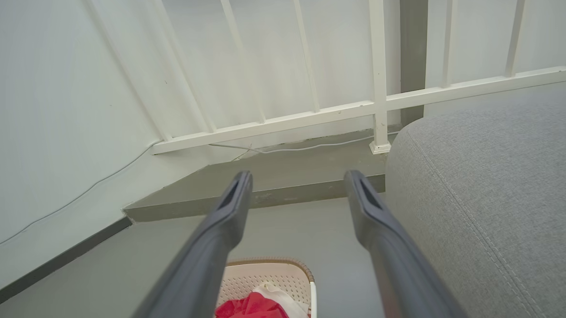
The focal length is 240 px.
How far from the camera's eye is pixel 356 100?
0.965 m

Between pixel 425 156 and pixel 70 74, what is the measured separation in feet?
3.235

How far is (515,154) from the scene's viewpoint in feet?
0.886

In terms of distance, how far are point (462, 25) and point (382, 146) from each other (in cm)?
46.0

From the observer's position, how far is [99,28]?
28.51 inches

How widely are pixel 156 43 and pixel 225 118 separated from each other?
1.250ft

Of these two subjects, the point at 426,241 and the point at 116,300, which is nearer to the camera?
the point at 426,241

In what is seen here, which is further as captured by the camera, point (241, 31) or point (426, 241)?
point (241, 31)

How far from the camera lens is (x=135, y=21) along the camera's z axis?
2.542 feet

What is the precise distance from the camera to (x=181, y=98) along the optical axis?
3.064 ft

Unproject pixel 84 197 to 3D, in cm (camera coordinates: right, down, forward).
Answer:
(-70.5, 13.8, 83.9)

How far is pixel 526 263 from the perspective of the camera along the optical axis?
0.609 feet

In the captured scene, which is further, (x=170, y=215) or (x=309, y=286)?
(x=170, y=215)

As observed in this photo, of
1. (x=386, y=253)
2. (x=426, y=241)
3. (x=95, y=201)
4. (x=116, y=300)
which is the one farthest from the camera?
(x=95, y=201)

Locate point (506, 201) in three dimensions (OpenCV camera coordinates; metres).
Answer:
(0.236, 0.045, 0.234)

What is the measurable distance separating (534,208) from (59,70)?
3.577 ft

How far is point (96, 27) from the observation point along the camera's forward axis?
0.722 m

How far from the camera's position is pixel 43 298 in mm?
727

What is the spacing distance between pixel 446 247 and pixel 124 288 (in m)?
0.836

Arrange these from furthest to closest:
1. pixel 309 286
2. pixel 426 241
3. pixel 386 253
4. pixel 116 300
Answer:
pixel 116 300 → pixel 309 286 → pixel 426 241 → pixel 386 253

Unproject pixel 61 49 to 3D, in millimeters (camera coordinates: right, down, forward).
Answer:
(-661, -328, 689)

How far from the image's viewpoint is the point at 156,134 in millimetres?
920

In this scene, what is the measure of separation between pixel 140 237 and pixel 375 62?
100.5 cm
